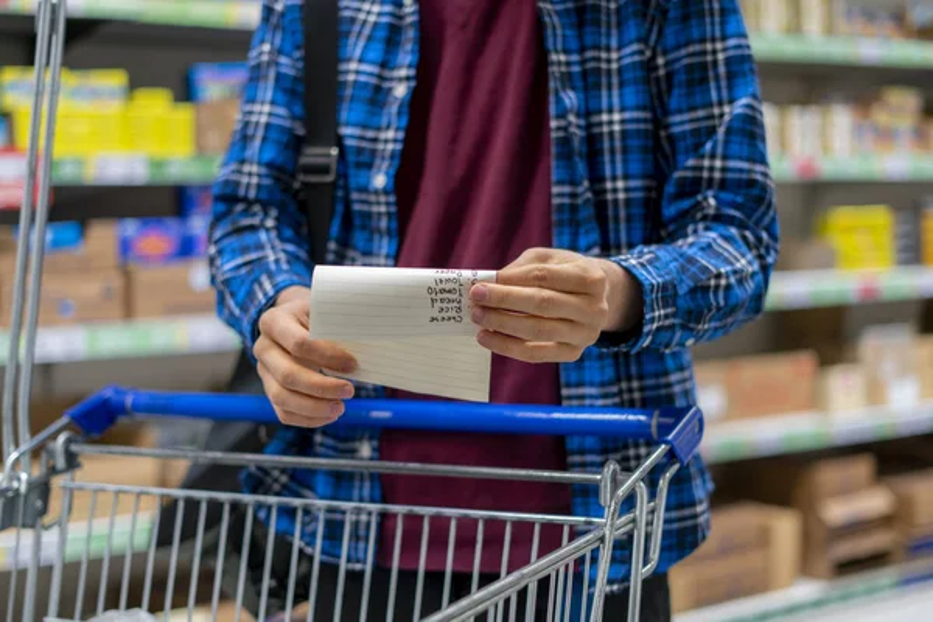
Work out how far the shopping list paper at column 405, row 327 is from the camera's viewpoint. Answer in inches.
54.9 inches

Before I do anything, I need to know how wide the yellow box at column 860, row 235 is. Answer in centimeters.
15.3 centimeters

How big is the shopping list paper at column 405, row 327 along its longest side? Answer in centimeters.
17.0 centimeters

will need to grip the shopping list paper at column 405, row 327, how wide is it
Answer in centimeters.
11.0 centimeters

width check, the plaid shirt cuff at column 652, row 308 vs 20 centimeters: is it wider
no

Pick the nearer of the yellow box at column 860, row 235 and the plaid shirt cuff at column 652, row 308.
the plaid shirt cuff

